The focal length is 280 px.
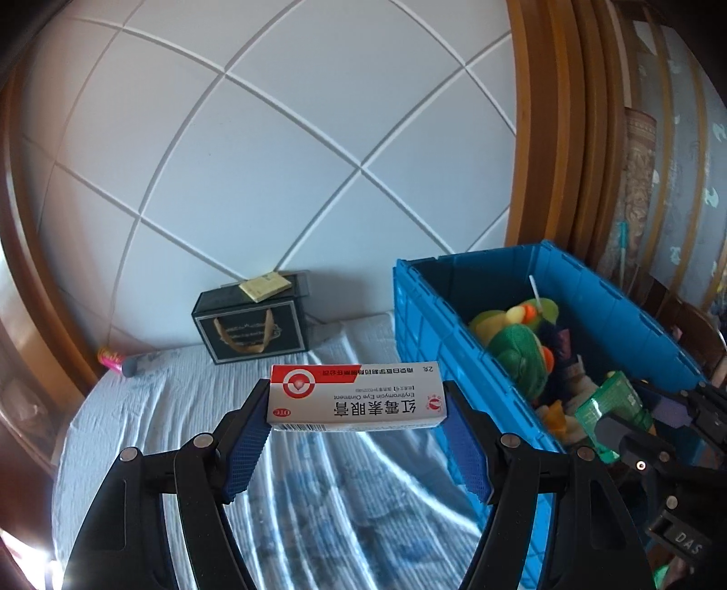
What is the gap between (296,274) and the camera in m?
0.747

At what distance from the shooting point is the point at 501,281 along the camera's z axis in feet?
1.886

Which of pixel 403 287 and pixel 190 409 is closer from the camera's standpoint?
pixel 403 287

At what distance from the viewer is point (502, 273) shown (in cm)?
56.5

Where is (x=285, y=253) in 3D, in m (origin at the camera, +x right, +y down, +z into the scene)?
(-0.194, -0.151, 0.715)

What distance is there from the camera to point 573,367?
414 mm

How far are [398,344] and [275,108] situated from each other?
60.2 centimetres

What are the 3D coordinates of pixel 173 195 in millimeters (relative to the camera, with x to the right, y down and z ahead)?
(-465, -289, 550)

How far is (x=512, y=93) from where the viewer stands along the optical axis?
53.8 cm

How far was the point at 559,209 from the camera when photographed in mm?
623

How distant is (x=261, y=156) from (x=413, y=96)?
40.1 cm

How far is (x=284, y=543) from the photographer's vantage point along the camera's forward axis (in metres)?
0.351

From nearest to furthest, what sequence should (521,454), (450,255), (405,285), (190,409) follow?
(521,454)
(405,285)
(450,255)
(190,409)

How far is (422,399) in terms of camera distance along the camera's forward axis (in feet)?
0.339

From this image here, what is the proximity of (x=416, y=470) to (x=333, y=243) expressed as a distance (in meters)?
0.577

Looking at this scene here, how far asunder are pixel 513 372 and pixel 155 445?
2.465 feet

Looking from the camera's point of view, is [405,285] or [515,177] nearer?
[405,285]

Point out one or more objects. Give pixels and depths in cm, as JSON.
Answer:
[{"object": "blue crate", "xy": [418, 309], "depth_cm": 41.1}, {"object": "blue-white striped sheet", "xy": [204, 408], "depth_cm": 59.5}]
